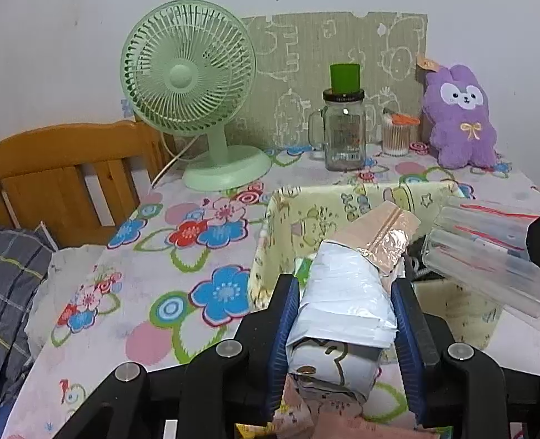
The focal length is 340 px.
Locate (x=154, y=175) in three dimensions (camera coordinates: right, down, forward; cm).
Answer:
(-27.5, -9.7, 76.9)

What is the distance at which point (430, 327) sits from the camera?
83mm

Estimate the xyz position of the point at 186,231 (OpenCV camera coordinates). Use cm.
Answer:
(-12.5, 1.9, 50.0)

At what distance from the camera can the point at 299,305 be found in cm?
11.2

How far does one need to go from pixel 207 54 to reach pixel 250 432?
1.480ft

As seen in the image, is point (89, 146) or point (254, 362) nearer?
point (254, 362)

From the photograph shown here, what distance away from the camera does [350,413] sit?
0.777ft

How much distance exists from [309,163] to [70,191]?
672mm

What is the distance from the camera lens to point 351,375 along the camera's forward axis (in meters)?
0.088

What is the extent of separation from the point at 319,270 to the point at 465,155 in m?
0.550

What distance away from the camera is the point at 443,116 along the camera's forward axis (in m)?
0.552

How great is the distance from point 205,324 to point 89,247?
1.442ft

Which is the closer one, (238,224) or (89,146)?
(238,224)

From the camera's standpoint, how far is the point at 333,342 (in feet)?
0.294

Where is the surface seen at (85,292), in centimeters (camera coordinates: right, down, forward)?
(-24.9, 9.7, 40.1)

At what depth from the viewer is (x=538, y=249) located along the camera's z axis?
0.313ft

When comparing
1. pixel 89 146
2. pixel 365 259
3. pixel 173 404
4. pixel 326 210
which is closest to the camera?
pixel 173 404

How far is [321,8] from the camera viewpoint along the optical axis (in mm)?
574

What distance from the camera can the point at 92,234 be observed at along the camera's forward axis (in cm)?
91.3

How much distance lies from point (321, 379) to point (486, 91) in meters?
0.760

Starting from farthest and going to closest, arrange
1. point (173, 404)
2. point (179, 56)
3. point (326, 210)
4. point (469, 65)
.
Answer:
point (469, 65)
point (179, 56)
point (326, 210)
point (173, 404)

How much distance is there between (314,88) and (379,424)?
62.1 centimetres

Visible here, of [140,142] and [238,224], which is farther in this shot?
[140,142]
